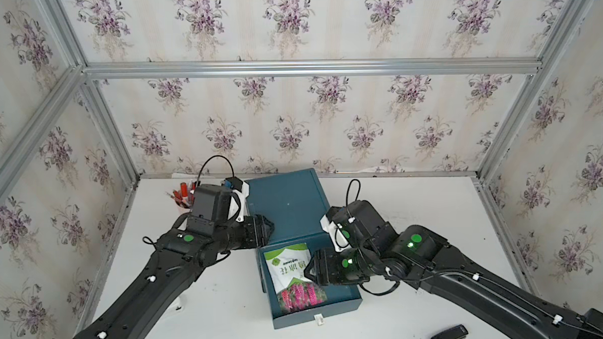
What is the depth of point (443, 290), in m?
0.501
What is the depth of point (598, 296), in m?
0.835
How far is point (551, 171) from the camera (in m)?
0.979
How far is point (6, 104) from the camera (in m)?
0.729
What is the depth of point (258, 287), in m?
0.818
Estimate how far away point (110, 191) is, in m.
1.132
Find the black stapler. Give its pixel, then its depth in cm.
(452, 335), 83.7 cm
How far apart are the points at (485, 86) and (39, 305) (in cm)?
126.1
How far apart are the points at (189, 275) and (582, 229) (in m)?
0.900
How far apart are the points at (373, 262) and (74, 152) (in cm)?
82.7
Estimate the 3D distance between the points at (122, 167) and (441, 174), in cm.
106.1
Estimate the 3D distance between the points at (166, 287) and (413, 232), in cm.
36.3
